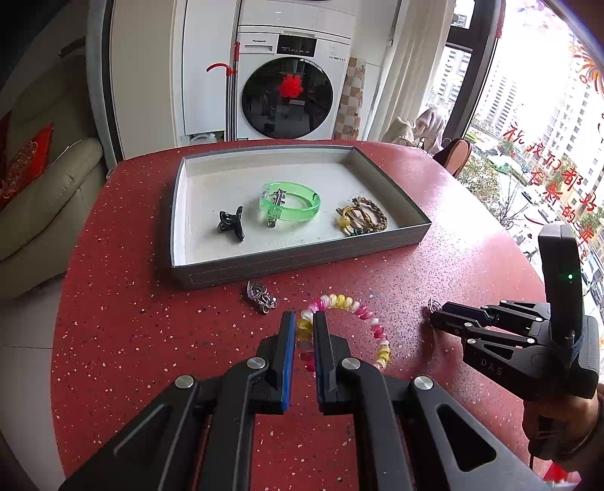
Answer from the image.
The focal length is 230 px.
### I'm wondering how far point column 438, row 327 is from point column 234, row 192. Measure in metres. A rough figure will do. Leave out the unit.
0.29

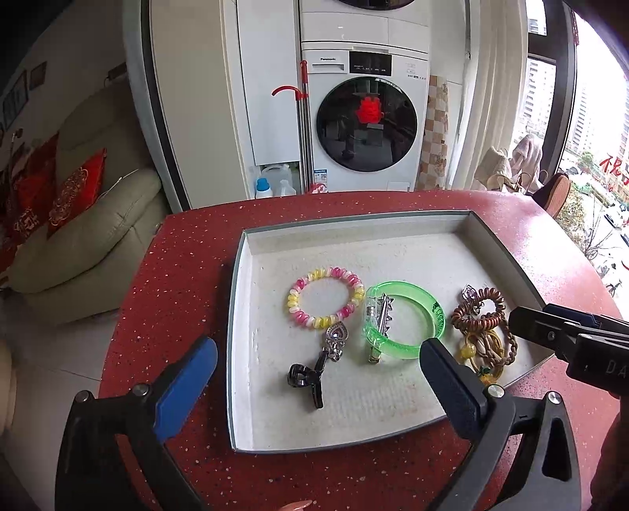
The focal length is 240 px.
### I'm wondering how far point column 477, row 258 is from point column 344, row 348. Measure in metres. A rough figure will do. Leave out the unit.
0.20

